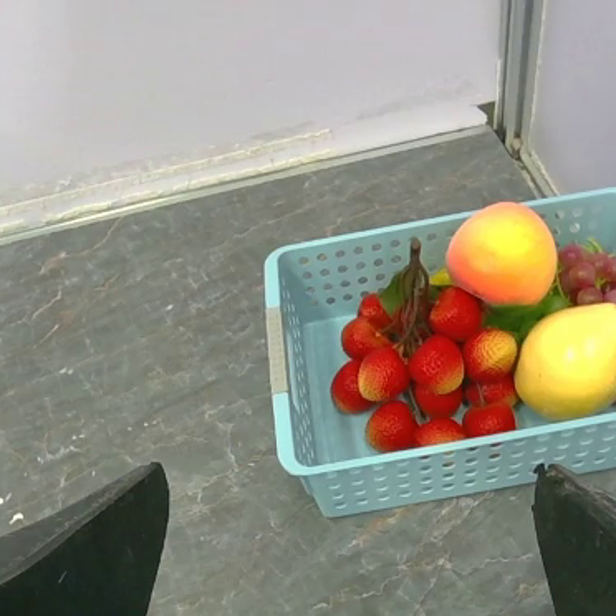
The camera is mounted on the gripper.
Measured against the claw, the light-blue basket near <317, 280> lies left.
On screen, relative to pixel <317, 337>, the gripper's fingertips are lower.
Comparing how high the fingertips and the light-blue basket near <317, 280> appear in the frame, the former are lower.
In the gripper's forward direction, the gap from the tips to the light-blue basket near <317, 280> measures 0.331 m.
